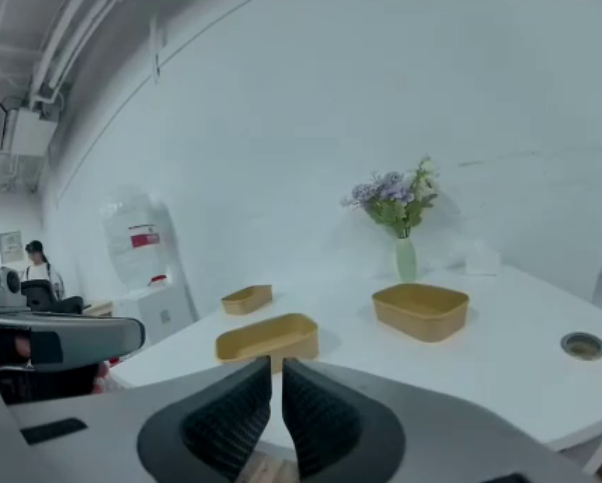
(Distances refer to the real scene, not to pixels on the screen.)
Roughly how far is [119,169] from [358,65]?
5.138 feet

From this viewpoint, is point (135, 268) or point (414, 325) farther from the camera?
point (135, 268)

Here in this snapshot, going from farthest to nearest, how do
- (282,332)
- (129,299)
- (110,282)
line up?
(110,282) > (129,299) > (282,332)

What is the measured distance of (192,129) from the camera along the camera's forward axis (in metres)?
0.904

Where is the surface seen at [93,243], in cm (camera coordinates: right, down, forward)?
(-189.2, -0.5, 142.4)

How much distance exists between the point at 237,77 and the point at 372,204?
0.820 m

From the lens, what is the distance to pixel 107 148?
3.961ft

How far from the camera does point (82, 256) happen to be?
1590 mm

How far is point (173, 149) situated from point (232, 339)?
1.053 metres

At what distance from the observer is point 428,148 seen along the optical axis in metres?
0.615

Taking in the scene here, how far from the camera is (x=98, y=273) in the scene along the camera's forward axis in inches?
56.98

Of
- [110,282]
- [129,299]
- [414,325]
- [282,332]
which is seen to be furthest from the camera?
[110,282]

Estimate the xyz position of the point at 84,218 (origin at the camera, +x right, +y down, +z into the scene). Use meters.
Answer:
(-2.089, -0.259, 1.466)

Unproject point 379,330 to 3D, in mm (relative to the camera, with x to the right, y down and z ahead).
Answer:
(148, 163, 367)

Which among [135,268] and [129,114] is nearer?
[135,268]

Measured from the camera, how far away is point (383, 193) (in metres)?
0.538

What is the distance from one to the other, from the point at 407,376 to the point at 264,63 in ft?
3.615

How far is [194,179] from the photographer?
0.928 m

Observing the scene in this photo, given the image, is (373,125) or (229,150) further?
(229,150)

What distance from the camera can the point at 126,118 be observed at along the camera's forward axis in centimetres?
108.7

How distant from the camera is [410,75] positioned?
1.957 ft

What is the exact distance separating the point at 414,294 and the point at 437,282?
16.9 cm

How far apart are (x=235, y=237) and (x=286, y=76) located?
2.308 ft
